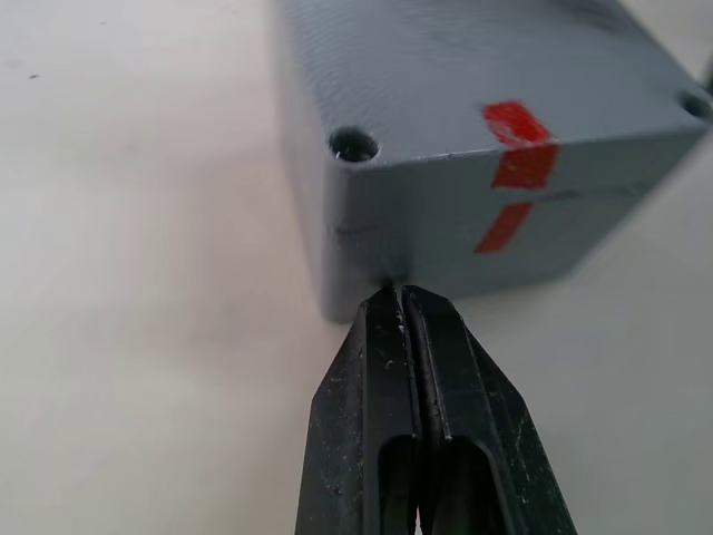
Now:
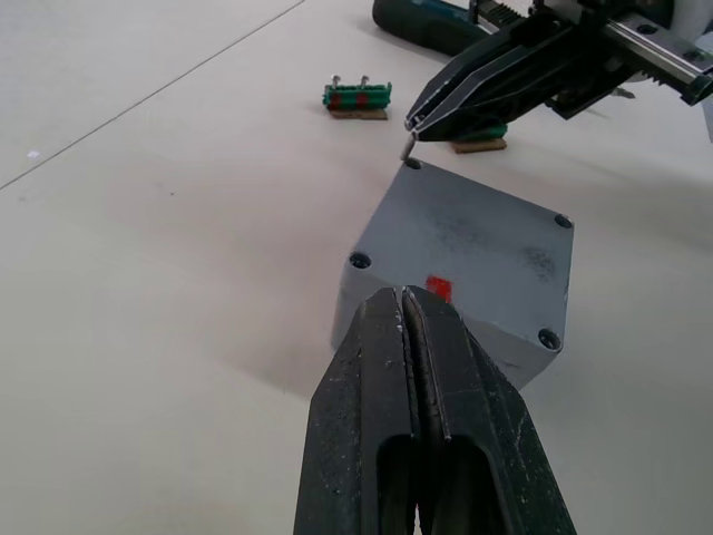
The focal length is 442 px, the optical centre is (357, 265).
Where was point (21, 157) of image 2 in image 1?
out of view
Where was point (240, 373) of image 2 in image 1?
[159, 335]
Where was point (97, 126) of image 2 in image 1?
out of view
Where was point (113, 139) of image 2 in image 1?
out of view
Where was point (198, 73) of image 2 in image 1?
out of view
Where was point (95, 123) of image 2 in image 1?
out of view
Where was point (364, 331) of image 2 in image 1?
on the gripper
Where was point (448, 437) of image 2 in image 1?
on the gripper
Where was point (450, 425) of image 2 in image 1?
on the gripper
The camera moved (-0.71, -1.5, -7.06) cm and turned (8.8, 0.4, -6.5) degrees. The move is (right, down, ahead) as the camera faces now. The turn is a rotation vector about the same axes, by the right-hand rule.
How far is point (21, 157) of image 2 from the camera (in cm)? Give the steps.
Match in image 1: out of view, so can't triangulate
Depth by eye ≈ 24.5 cm
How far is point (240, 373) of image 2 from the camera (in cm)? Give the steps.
Match in image 1: (159, 335)
Lens distortion: small
With the camera's turn undone = (159, 335) rotated by (-8.8, -0.4, 6.5) degrees = (138, 383)
Parallax in x = 138 - 240 = -102 px
Pixels from centre = 138 - 357 = -219 px
Depth = (focal length * move right - pixels from centre * move ahead) / parallax = (442 * (-0.71) - (-219) * (-7.06)) / (-102) = (-313.82 - 1546.14) / (-102) = -1859.96 / (-102) = 18.2 cm
